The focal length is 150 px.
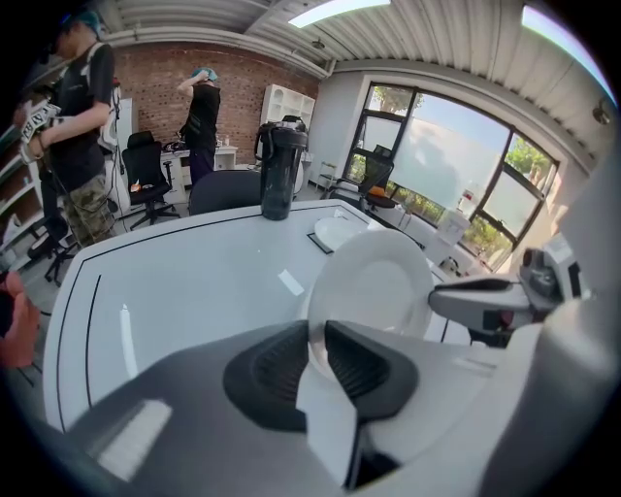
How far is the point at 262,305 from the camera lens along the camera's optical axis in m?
0.171

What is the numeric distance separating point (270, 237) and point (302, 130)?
20.7cm

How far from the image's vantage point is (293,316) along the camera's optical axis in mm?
170

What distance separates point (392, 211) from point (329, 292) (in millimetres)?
2702

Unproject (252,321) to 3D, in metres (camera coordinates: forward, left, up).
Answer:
(0.152, 0.072, -0.085)

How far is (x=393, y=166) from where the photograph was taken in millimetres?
2041

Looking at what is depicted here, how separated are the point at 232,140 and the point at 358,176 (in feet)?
8.592

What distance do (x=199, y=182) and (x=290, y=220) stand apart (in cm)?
52.4

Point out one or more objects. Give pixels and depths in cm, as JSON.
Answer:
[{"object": "plate", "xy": [374, 286], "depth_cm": 12.6}]

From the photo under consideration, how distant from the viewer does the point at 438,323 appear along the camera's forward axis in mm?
210

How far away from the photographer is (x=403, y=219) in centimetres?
227.2

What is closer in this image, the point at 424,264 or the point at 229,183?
the point at 424,264

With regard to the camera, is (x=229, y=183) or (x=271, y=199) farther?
(x=229, y=183)

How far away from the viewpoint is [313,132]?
106.31 inches

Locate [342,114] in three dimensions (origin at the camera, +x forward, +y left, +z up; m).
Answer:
(2.232, -0.527, 2.635)

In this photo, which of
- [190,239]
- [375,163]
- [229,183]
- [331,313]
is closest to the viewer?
[331,313]

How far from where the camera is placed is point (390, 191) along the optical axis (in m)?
2.508

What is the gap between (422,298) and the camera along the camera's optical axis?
0.132m
